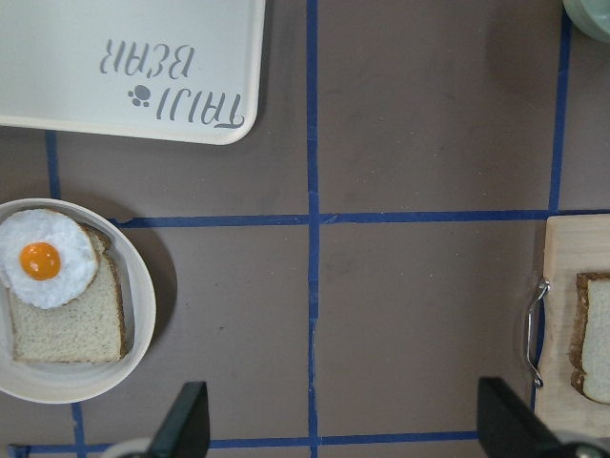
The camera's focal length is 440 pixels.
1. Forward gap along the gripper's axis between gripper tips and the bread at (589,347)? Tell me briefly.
Looks like 10.4 inches.
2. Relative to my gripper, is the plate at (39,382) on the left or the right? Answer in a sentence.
It's left for the plate at (39,382).
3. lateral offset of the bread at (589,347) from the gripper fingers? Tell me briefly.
About 10.4 inches right, I think.
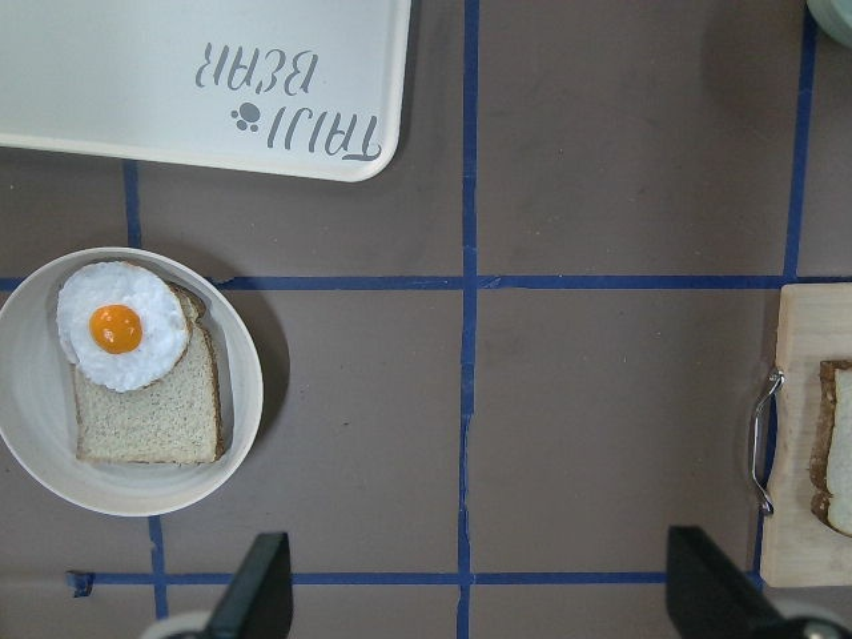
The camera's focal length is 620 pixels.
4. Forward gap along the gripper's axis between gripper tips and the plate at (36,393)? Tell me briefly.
Looks like 11.8 inches.
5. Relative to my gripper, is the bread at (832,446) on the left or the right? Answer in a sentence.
It's right for the bread at (832,446).
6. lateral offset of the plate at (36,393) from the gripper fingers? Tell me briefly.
About 12.1 inches left, I think.
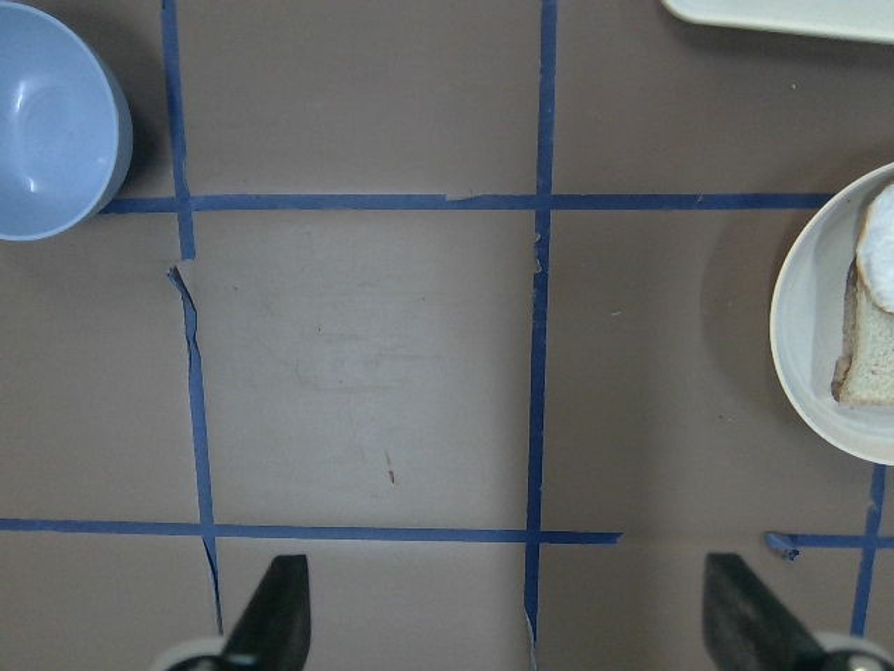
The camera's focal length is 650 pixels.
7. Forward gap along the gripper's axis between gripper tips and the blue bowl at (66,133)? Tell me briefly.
Looks like 10.9 inches.
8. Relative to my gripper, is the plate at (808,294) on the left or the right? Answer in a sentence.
It's right for the plate at (808,294).
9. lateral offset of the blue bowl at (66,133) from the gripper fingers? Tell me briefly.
About 10.4 inches left, I think.
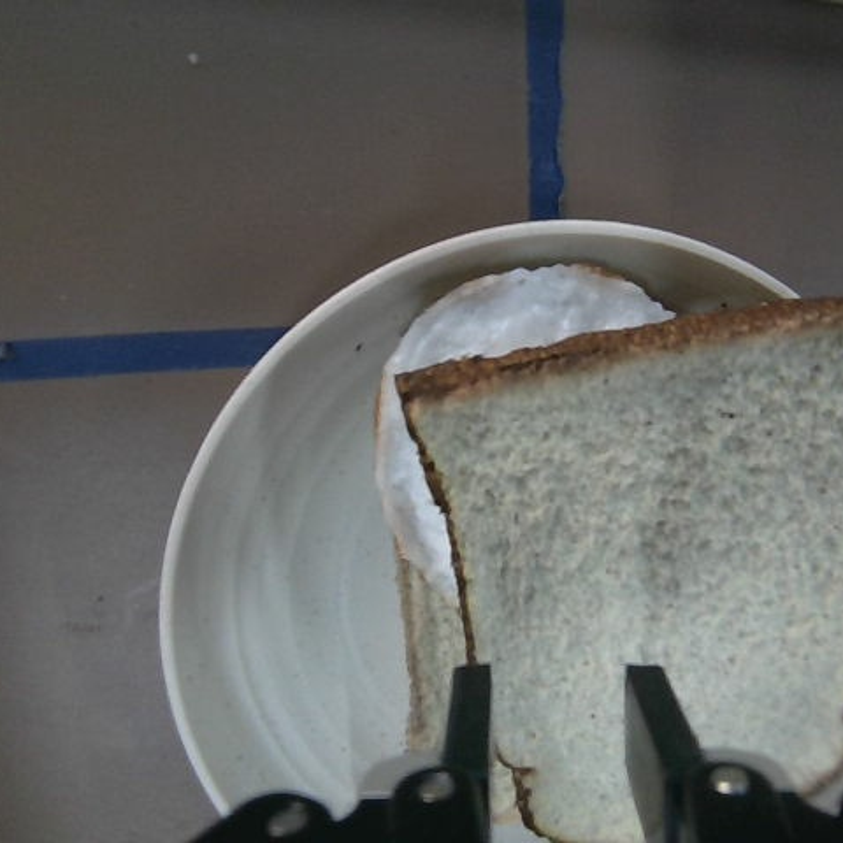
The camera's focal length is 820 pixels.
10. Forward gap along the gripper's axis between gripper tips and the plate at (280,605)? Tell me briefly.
Looks like 2.2 inches.
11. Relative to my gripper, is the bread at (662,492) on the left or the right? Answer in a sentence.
It's right for the bread at (662,492).
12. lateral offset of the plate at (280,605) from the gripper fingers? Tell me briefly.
About 2.7 inches left, I think.
